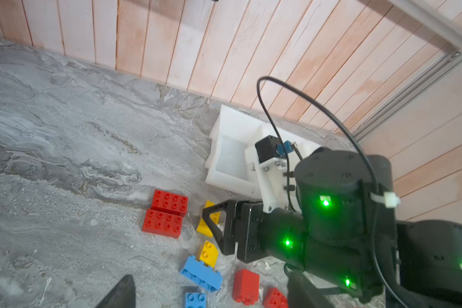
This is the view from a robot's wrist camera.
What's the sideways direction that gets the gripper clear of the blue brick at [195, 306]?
Right

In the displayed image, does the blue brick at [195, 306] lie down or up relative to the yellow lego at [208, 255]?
Down

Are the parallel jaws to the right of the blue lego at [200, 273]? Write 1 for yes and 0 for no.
1

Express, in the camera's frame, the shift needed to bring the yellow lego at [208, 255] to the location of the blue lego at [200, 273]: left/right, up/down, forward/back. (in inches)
0.5 inches to the left, then 0.7 inches down, then 0.8 inches back

